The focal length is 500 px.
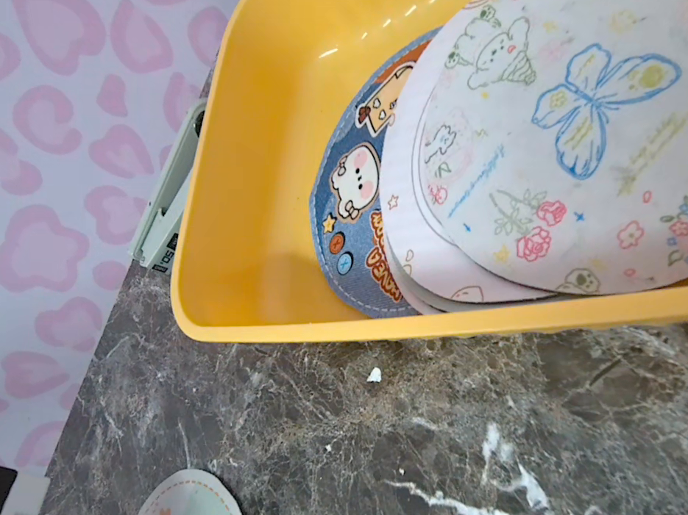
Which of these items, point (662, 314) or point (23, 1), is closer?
point (662, 314)

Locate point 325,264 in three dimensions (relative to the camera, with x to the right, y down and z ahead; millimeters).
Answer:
(-9, 6, 337)

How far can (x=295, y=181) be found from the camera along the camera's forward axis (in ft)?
1.276

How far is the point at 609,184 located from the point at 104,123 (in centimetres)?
54.7

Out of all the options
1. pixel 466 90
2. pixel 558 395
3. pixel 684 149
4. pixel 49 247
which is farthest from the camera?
pixel 49 247

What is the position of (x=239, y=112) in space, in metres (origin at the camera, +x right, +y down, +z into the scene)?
(-0.068, -0.092, 0.378)

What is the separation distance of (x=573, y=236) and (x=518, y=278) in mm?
29

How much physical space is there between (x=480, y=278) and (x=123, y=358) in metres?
0.403

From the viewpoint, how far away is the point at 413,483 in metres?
0.247

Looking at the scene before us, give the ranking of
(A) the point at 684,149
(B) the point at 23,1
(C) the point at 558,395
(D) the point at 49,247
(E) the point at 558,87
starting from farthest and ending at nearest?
(D) the point at 49,247 → (B) the point at 23,1 → (E) the point at 558,87 → (C) the point at 558,395 → (A) the point at 684,149

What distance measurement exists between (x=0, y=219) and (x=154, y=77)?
0.207m

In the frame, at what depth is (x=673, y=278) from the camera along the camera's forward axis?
0.176m

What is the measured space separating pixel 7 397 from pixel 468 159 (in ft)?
1.914

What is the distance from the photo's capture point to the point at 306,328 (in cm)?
23.1

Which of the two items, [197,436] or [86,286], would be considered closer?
[197,436]

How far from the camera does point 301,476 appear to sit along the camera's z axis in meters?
0.302

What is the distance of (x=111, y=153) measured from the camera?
60.8 cm

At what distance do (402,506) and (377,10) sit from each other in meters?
0.305

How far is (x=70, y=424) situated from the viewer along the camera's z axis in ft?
1.799

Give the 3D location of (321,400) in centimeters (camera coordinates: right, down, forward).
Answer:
(-1.3, 8.6, 31.3)

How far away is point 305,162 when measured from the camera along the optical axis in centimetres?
39.0

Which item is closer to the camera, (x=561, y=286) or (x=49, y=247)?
(x=561, y=286)

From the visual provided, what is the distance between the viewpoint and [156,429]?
0.433m
